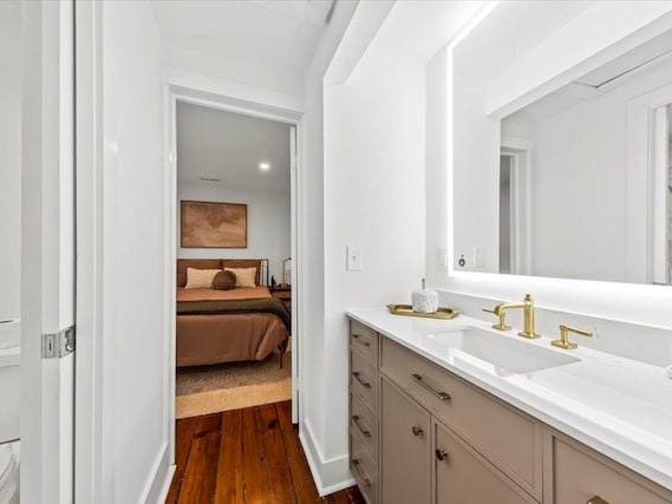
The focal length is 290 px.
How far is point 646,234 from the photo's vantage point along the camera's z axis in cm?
88

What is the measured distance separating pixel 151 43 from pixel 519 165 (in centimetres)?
179

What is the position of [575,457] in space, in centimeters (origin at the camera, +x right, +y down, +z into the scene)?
(42, 36, 51)

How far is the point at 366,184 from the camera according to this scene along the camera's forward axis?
5.20ft

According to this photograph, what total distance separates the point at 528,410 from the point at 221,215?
5.24m

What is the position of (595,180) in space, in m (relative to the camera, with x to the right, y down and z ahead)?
(0.89, -0.25, 1.00)

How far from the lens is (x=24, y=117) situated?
698 millimetres

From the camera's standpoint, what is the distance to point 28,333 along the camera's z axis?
0.69m

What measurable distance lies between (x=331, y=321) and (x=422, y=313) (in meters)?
0.45

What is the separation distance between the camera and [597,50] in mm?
990

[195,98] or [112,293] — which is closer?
[112,293]

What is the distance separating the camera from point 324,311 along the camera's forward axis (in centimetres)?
149

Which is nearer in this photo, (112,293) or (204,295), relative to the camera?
(112,293)

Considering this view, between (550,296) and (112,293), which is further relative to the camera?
(550,296)

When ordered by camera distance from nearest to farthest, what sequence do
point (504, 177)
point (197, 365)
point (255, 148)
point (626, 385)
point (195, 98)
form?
point (626, 385) → point (504, 177) → point (195, 98) → point (197, 365) → point (255, 148)

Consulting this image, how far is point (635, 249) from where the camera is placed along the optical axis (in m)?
0.90

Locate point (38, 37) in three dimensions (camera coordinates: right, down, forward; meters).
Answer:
(-0.74, -0.53, 0.70)

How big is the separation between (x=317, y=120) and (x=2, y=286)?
59.5 inches

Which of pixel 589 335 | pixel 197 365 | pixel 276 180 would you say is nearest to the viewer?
pixel 589 335

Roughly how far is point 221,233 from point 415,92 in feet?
14.0

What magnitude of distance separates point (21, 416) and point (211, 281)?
13.1 feet

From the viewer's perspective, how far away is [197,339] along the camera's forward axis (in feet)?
9.11

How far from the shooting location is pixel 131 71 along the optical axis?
109 centimetres
